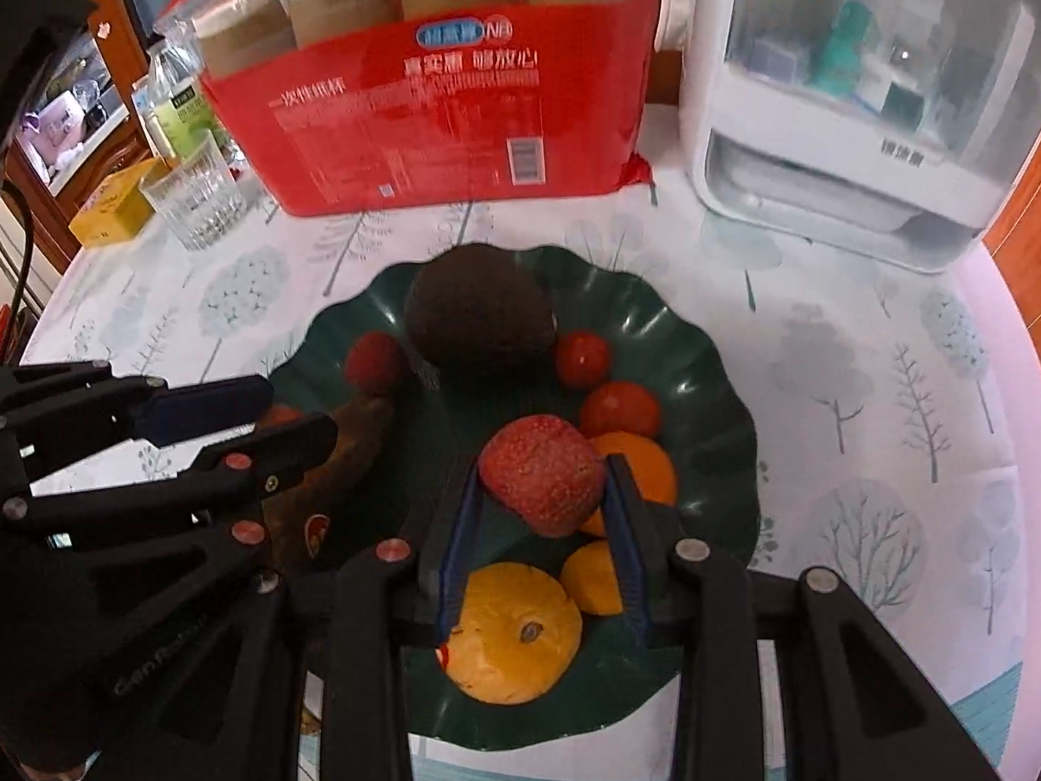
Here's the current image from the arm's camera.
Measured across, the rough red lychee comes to 3.1 cm.
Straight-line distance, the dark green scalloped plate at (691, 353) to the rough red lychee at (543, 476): 12.9 cm.
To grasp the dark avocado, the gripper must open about 6.8 cm.
